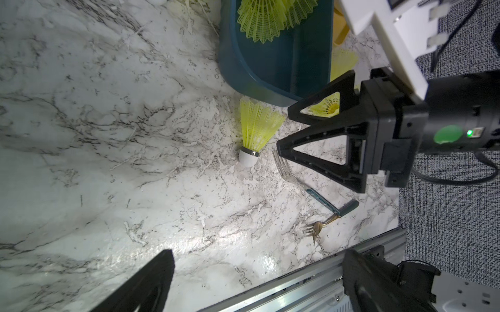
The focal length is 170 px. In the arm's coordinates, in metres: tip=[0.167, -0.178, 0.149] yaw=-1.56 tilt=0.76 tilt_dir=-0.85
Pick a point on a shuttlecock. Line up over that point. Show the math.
Shuttlecock: at (255, 131)
Spot straight below the gripper: (186, 204)
Offset right in the picture: about 0.074 m
Offset up in the picture: about 0.082 m
Picture right, in the arm's axes = (cos(yaw), sin(yaw)) = (cos(-1.56), sin(-1.56)) = (0.011, -1.000)
Picture up, in the arm's axes = (-sin(yaw), cos(yaw)) = (1.000, 0.011)
Move = offset right * picture right + offset up * picture up = 0.074 * (0.011, -1.000) + 0.082 * (1.000, 0.011) = (0.083, -0.073) m
New position = tip + move = (0.167, -0.178) + (0.083, -0.073) = (0.250, -0.251) m
Length of the move = sqrt(0.083^2 + (-0.073)^2) = 0.111 m
Already lined up (within 0.02 m)? 0.111 >= 0.02, so no
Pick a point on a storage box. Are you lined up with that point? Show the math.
Storage box: at (229, 68)
Spot straight below the gripper: (186, 204)
Offset right in the picture: about 0.039 m
Offset up in the picture: about 0.149 m
Picture right, in the arm's axes = (cos(yaw), sin(yaw)) = (cos(-1.56), sin(-1.56)) = (0.011, -1.000)
Picture up, in the arm's axes = (-sin(yaw), cos(yaw)) = (1.000, 0.011)
Move = offset right * picture right + offset up * picture up = 0.039 * (0.011, -1.000) + 0.149 * (1.000, 0.011) = (0.149, -0.037) m
New position = tip + move = (0.167, -0.178) + (0.149, -0.037) = (0.316, -0.215) m
Length of the move = sqrt(0.149^2 + (-0.037)^2) = 0.154 m
Lined up (within 0.02 m)? 0.154 >= 0.02, so no
